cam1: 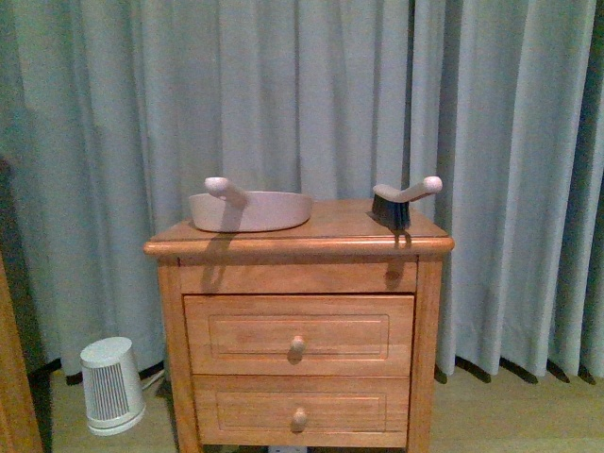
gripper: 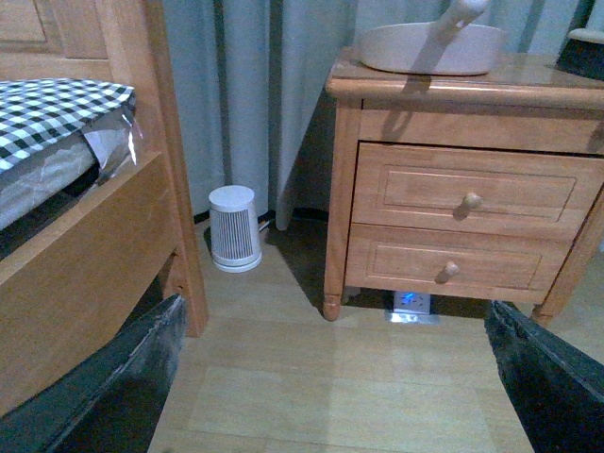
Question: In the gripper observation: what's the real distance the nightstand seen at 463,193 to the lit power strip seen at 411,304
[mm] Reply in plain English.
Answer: In the real scene, the nightstand seen at 463,193 and the lit power strip seen at 411,304 are separated by 311 mm, point to point.

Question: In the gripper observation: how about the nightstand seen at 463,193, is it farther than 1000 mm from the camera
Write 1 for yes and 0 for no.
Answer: 0

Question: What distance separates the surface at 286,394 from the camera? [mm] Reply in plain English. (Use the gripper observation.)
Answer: From where the picture was taken, the surface at 286,394 is about 668 mm away.

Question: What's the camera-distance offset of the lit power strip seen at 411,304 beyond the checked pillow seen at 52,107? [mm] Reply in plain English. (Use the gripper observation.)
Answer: Seen from the camera, the lit power strip seen at 411,304 lies further off than the checked pillow seen at 52,107 by about 437 mm.

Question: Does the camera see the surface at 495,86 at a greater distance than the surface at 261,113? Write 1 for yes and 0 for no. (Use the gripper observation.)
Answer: 0

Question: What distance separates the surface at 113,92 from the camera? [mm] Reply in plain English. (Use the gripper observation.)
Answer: From where the picture was taken, the surface at 113,92 is about 458 mm away.

